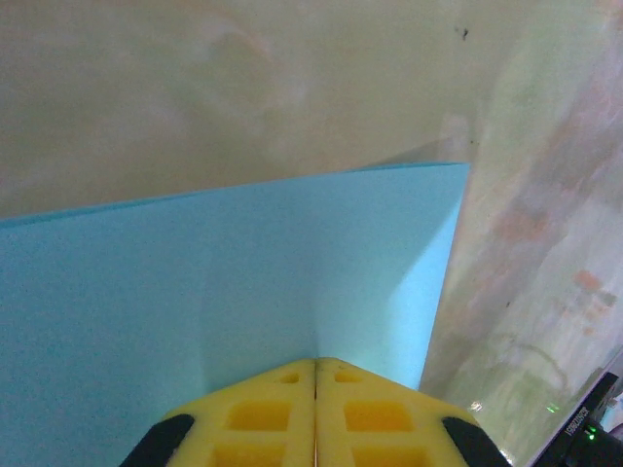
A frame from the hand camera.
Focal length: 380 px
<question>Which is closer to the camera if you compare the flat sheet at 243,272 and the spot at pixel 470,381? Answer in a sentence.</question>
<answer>Between the flat sheet at 243,272 and the spot at pixel 470,381, the one more in the foreground is the flat sheet at 243,272.</answer>
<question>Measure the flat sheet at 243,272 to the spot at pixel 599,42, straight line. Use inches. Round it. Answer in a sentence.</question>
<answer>A straight line from the flat sheet at 243,272 to the spot at pixel 599,42 would be 6in long.</answer>
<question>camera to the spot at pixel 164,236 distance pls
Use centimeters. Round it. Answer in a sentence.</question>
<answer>In this image, the depth of the spot at pixel 164,236 is roughly 6cm.</answer>
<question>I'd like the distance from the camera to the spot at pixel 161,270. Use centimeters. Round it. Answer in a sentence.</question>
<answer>The camera is separated from the spot at pixel 161,270 by 6cm.</answer>
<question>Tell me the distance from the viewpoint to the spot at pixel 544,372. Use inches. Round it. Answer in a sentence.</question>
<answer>The distance between the lens and the spot at pixel 544,372 is 9in.</answer>
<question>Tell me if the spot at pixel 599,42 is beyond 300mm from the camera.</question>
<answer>no</answer>
